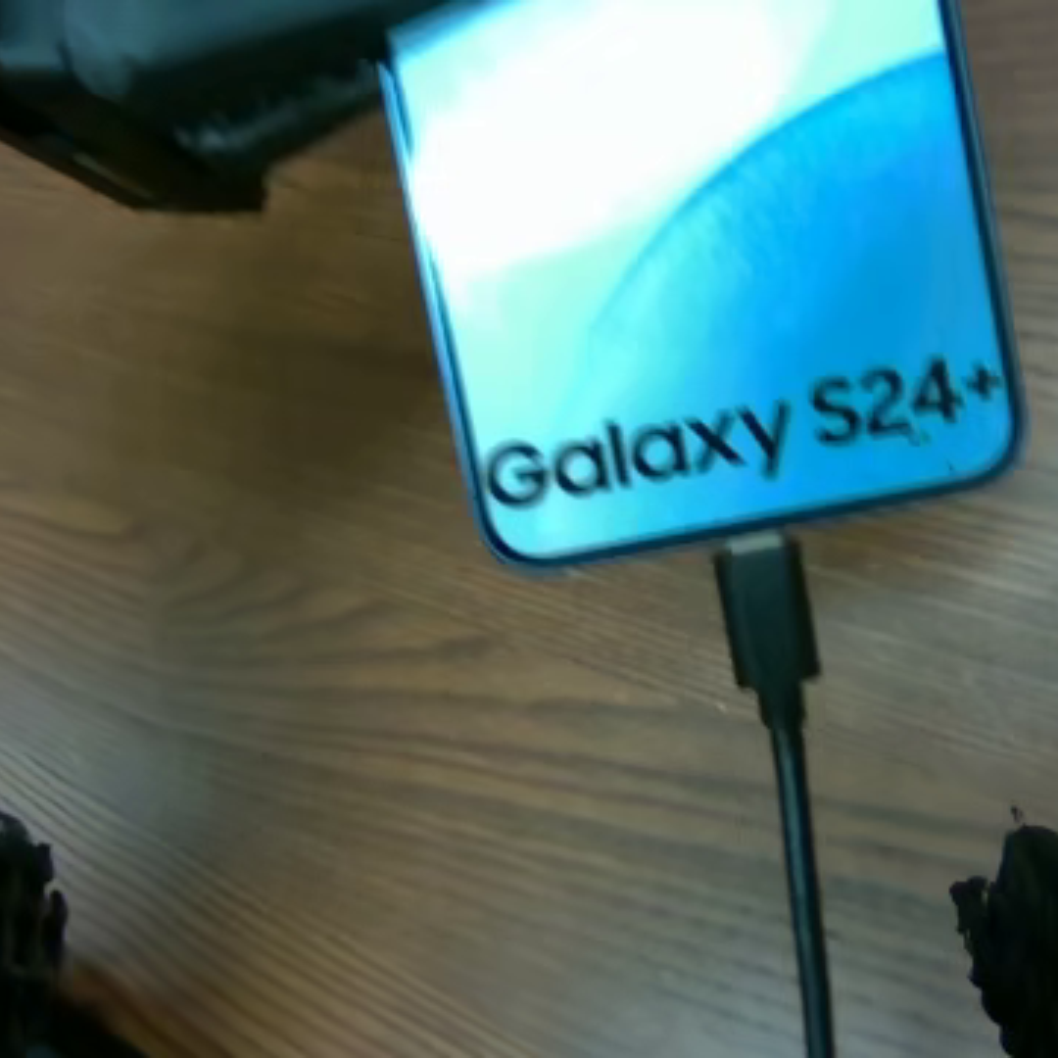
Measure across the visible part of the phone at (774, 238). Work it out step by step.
True size ≈ 7.5 cm
Opposite edges: (431, 298), (989, 201)
Size in pixels = √((989 − 431)² + (298 − 201)²) = 566 px
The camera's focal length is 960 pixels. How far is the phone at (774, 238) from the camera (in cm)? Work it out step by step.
Distance from the camera = focal length × true size ÷ size in pixels = 960 × 7.5 ÷ 566 = 12.7 cm
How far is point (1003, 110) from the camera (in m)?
0.267
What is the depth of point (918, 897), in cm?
25.8
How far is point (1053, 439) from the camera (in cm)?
25.4
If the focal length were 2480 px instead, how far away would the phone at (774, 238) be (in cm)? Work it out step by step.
Distance from the camera = focal length × true size ÷ size in pixels = 2480 × 7.5 ÷ 566 = 32.9 cm
